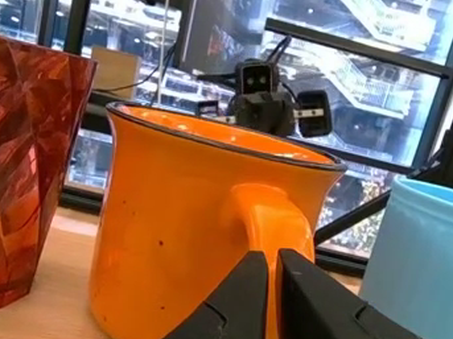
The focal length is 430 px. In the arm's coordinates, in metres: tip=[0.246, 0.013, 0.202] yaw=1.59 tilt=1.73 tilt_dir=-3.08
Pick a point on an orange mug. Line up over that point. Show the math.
Orange mug: pixel (218, 187)
Going straight down, the gripper lands: below the image
Error right in the image ≈ -0.017 m
Error up in the image ≈ 0.043 m
Image right, in the arm's axes = (cos(yaw), sin(yaw)) = (cos(1.59), sin(1.59)) = (-0.019, 1.000)
Image up, in the arm's axes = (-sin(yaw), cos(yaw)) = (-1.000, -0.019)
Move = error right · image right + error up · image up = -0.017 · (-0.019, 1.000) + 0.043 · (-1.000, -0.019) = (-0.043, -0.018) m
Goal = tip + move = (0.246, 0.013) + (-0.043, -0.018) = (0.203, -0.005) m
Length of the move = √((-0.043)² + (-0.018)²) = 0.047 m
Lined up already (within 0.02 m)? 0.047 ≥ 0.02, so no
